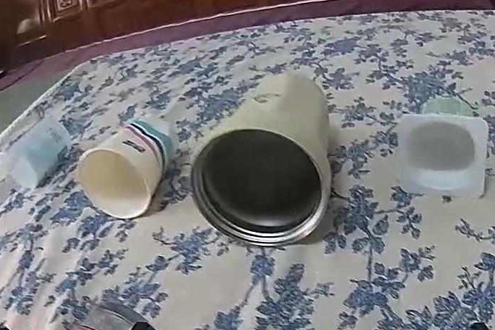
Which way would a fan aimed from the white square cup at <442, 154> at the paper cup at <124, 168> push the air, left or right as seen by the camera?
left
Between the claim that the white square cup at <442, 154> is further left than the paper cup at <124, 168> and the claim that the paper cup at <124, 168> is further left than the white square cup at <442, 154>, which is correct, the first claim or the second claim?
the second claim
